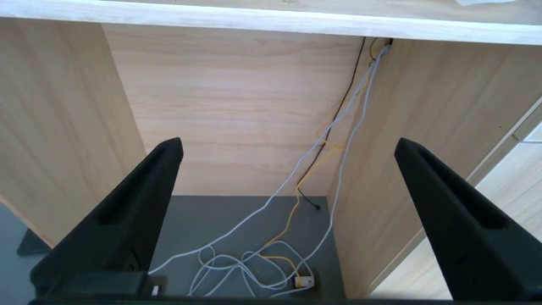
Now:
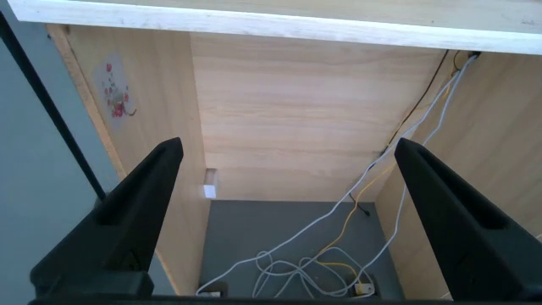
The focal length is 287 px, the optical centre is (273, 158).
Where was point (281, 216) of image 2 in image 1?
[230, 210]
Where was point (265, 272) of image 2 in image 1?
[206, 266]
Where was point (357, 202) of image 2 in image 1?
[309, 196]
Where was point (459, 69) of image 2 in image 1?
[375, 59]
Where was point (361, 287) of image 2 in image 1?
[300, 280]
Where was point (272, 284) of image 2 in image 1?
[212, 277]
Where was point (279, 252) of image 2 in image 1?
[219, 245]
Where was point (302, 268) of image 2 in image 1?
[244, 262]
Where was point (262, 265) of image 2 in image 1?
[203, 259]
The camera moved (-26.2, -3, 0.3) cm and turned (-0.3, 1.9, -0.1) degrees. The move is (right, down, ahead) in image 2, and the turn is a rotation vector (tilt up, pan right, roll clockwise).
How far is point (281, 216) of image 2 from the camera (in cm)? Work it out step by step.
Same point in image 1: (230, 210)
Lens distortion: small
Without the rotation = (230, 210) rotated by (0.3, -1.9, 0.1) degrees = (220, 209)
Shift in x = 220 − 281 = -61 px
Pixels from centre = 220 − 273 = -53 px
Depth = (focal length × move right − pixels from centre × move ahead) / shift = (287 × (-26.2) − (-53) × 0.3) / (-61) = (-7519.4 − (-15.9)) / (-61) = -7503.5 / (-61) = 123.0 cm
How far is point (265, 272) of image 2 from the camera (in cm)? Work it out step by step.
Same point in image 1: (206, 266)
Lens distortion: small
Without the rotation = (206, 266) rotated by (0.3, -1.9, 0.1) degrees = (196, 265)
Shift in x = 196 − 265 = -69 px
Pixels from centre = 196 − 273 = -77 px
Depth = (focal length × move right − pixels from centre × move ahead) / shift = (287 × (-26.2) − (-77) × 0.3) / (-69) = (-7519.4 − (-23.1)) / (-69) = -7496.3 / (-69) = 108.6 cm
